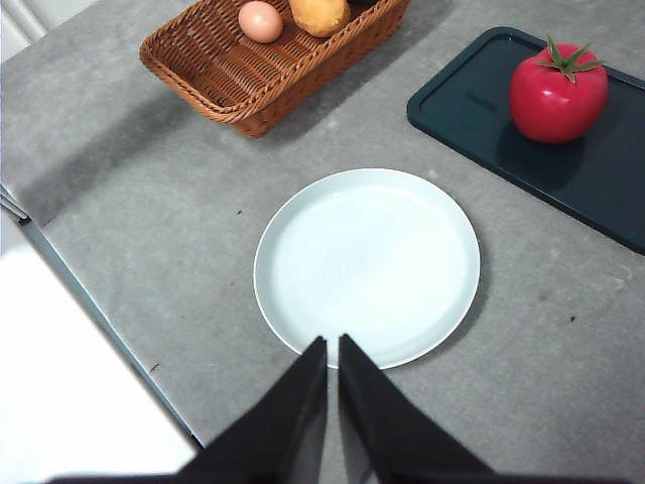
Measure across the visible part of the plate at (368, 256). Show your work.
Actual size ≈ 18.4 cm
Opposite edges: (254, 268), (479, 268)
Apparent size = 479 − 254 = 225 px
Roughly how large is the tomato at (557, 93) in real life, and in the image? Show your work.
Actual size ≈ 8.2 cm
Opposite edges: (549, 142), (567, 44)
Apparent size = √((567 − 549)² + (142 − 44)²) = 100 px
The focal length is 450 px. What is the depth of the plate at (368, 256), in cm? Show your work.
Depth = focal length × actual size ÷ apparent size = 450 × 18.4 ÷ 225 = 36.8 cm
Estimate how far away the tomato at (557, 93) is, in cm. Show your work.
Depth = focal length × actual size ÷ apparent size = 450 × 8.2 ÷ 100 = 36.9 cm
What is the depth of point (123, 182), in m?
0.495
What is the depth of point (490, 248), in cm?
37.7
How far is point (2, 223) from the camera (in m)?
0.493
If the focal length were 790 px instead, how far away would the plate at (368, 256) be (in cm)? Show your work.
Depth = focal length × actual size ÷ apparent size = 790 × 18.4 ÷ 225 = 64.6 cm
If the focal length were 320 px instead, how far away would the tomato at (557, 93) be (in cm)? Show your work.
Depth = focal length × actual size ÷ apparent size = 320 × 8.2 ÷ 100 = 26.2 cm
